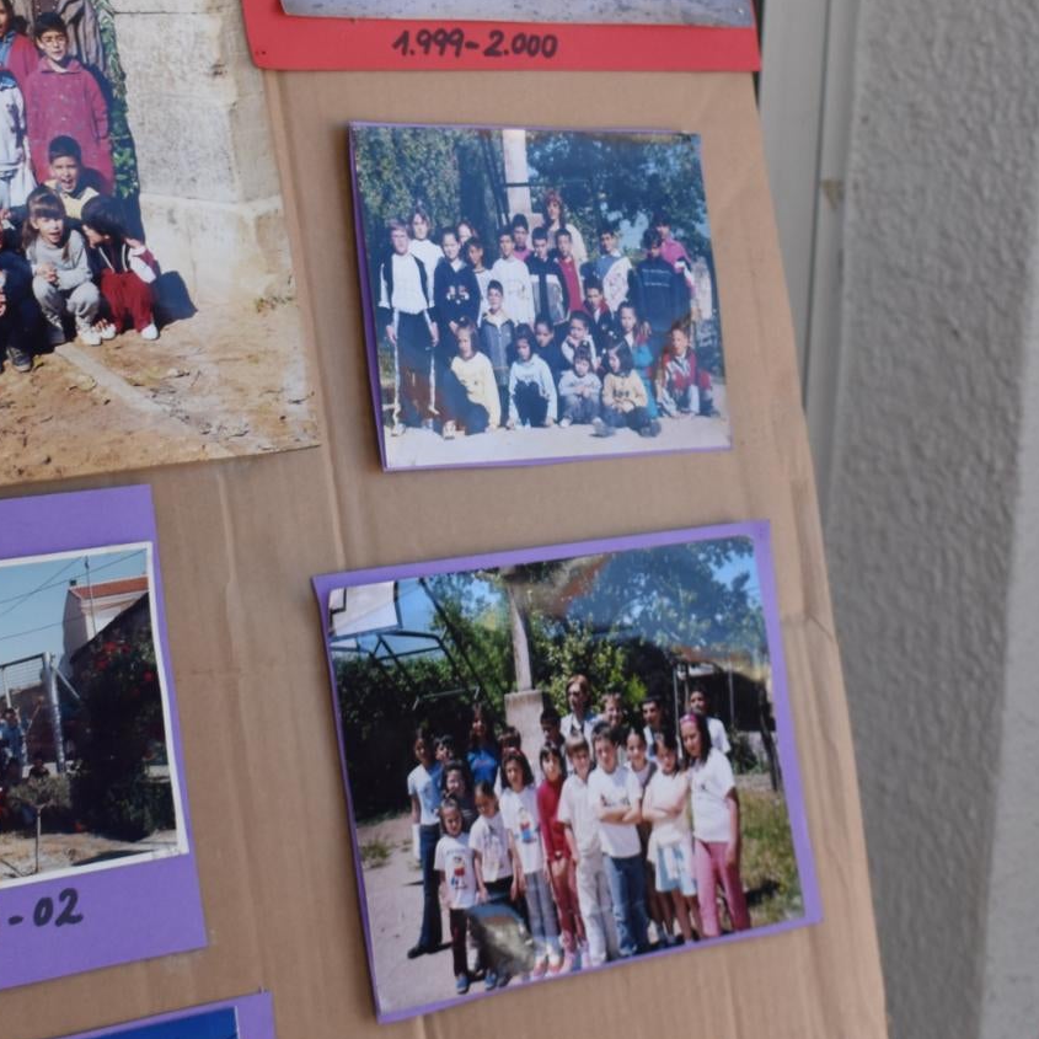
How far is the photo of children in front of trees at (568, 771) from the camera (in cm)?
104.3
